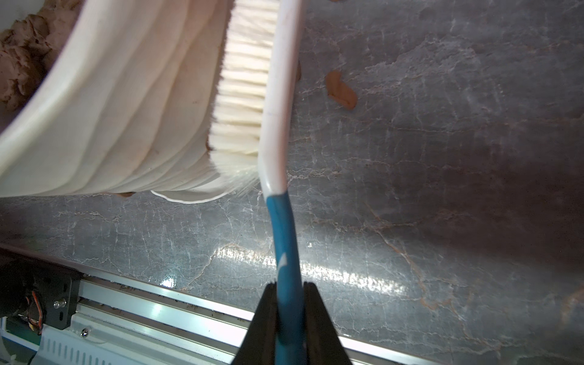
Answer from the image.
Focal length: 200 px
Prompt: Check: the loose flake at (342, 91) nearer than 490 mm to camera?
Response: yes

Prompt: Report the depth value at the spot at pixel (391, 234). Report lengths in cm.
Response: 19.7 cm

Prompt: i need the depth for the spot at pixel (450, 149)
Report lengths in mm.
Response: 190 mm

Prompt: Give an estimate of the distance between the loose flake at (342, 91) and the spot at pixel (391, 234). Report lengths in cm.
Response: 14.3 cm

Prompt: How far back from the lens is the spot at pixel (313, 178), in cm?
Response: 21.7 cm

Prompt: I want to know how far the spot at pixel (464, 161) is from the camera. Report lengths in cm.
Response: 18.7 cm

